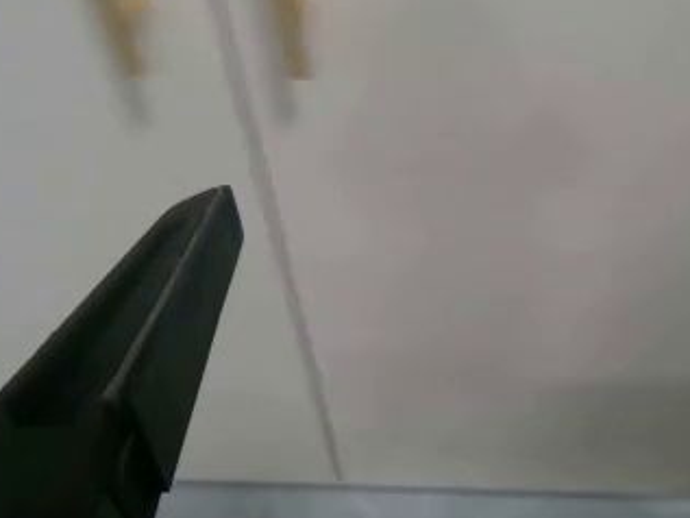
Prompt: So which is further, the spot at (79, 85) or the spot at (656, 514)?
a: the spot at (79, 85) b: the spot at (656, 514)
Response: b

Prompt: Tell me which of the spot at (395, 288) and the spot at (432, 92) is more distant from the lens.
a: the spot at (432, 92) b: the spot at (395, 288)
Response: b

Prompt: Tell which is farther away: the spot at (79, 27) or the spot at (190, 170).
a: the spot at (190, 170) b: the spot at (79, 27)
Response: a

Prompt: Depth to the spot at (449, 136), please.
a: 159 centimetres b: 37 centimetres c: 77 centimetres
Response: b

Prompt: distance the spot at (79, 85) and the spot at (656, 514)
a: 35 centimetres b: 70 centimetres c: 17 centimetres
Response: b

